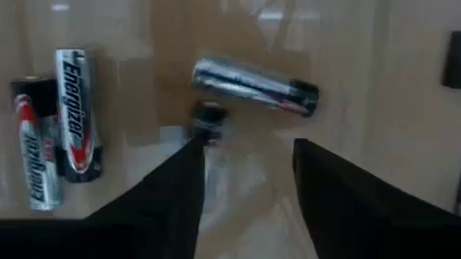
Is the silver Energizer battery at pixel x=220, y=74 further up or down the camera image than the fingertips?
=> Up.
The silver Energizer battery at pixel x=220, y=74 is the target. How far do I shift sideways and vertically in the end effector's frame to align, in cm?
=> Left by 0.9 centimetres, then up by 2.2 centimetres.
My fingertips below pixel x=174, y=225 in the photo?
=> No.
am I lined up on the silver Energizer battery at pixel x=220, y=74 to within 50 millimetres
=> Yes.
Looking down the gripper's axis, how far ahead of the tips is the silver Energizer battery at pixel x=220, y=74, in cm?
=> 2.1 centimetres.
